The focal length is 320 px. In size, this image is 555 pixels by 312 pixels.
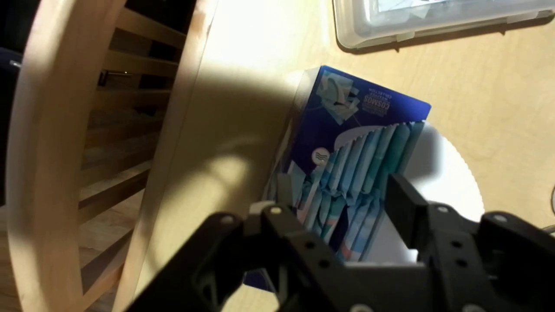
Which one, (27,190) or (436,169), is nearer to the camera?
(436,169)

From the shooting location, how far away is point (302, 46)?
0.368 metres

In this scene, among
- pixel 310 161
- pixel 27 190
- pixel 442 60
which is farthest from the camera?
pixel 442 60

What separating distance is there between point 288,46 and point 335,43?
0.179ft

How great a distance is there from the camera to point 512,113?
40.0 cm

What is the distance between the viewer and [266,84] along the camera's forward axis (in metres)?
0.376

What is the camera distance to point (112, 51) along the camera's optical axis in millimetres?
337

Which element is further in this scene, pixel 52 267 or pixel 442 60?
pixel 442 60

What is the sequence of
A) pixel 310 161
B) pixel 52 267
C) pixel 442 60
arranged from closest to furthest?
pixel 310 161 < pixel 52 267 < pixel 442 60

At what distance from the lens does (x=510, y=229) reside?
0.110m

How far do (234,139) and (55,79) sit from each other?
186mm

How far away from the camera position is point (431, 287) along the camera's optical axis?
87mm

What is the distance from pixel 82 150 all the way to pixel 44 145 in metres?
0.051

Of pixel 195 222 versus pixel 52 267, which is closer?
pixel 52 267

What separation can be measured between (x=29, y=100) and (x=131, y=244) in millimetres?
228

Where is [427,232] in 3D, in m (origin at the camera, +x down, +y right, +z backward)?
(0.027, 0.052, -0.113)

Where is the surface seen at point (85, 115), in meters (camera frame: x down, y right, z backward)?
(-0.042, -0.198, -0.324)

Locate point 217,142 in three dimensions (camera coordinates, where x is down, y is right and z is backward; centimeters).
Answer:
(-1.8, -7.7, -39.1)

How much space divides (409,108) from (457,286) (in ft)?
0.645

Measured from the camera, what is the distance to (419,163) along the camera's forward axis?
0.854 feet

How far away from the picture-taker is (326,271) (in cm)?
8.4

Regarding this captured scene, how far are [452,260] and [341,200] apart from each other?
19.0 centimetres

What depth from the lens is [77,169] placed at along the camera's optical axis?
0.338 m
